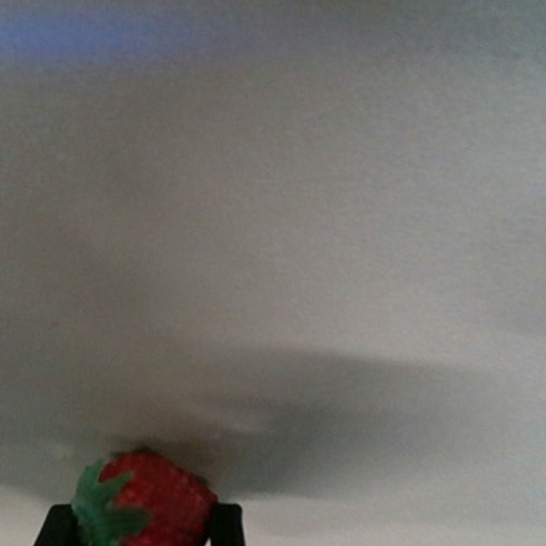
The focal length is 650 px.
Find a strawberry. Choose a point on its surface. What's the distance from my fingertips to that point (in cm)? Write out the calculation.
Where the fingertips would meet: at (145, 538), depth ≈ 16.4 cm
Strawberry: at (141, 508), depth ≈ 13.9 cm
Ahead = object depth − fingertip depth = 13.9 − 16.4 = -2.5 cm
Right of the fingertips ≈ 0.1 cm
Down from the fingertips ≈ -1.6 cm
Total distance = √(ahead² + right² + down²) = √((-2.5)² + 0.1² + (-1.6)²) = 3.0 cm
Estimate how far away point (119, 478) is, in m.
0.14
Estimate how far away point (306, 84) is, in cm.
9.5
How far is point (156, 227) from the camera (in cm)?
11.4
